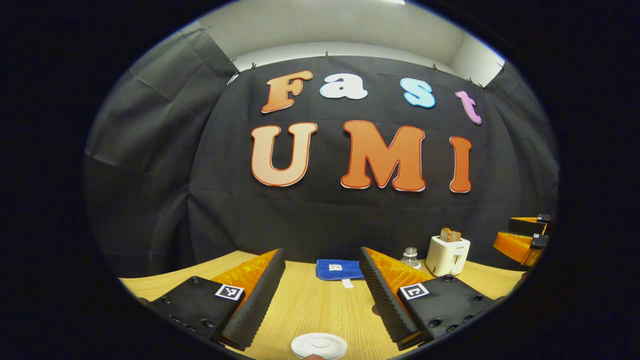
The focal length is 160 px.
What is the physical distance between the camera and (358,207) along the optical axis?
2.031 ft

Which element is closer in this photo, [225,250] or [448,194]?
[448,194]

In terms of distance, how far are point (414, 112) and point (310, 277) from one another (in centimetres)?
94.2

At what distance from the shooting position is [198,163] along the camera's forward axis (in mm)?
624

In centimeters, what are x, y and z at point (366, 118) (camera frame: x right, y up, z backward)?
(20.5, 32.8, -63.7)

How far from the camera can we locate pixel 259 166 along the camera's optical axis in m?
0.669

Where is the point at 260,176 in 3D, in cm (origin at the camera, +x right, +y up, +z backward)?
(-26.2, 3.7, -66.5)

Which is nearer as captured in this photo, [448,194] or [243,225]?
[448,194]

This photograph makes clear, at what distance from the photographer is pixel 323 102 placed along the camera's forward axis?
665mm

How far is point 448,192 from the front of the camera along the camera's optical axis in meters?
0.535

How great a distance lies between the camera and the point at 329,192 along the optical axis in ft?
2.093

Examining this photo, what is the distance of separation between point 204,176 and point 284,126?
1.566 feet

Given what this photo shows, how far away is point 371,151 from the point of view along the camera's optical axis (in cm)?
61.7

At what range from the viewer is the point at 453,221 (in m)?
0.514

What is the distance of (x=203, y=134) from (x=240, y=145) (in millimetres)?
241

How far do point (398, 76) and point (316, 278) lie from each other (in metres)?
1.210

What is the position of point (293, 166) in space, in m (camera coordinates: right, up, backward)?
(-0.110, 0.080, -0.655)

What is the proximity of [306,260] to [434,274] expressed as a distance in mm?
554

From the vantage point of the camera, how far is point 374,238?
603 millimetres

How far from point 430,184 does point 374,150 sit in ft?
0.967
